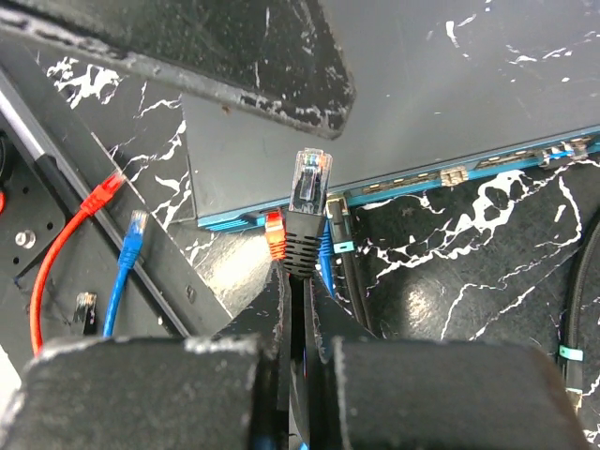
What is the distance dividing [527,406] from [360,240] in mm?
210

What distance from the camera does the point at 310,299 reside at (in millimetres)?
106

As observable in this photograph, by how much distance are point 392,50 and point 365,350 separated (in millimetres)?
209

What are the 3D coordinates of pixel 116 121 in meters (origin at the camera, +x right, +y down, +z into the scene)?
(-0.150, -0.086, 0.292)

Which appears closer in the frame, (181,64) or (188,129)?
(181,64)

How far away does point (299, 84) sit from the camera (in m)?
0.07

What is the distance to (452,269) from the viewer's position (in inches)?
8.91

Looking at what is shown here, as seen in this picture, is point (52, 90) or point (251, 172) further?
point (52, 90)

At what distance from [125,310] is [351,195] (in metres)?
0.19

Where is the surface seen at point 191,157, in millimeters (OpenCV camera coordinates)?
(-69, -44, 225)

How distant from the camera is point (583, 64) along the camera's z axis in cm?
18.3

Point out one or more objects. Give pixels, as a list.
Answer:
- red plug [275,235]

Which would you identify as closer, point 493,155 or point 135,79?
point 493,155

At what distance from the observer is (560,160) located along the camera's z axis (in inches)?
8.62

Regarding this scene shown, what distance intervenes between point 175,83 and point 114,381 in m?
0.05

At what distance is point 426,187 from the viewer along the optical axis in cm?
22.9

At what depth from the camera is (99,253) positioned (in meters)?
0.28

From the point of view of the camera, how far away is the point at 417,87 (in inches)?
7.87
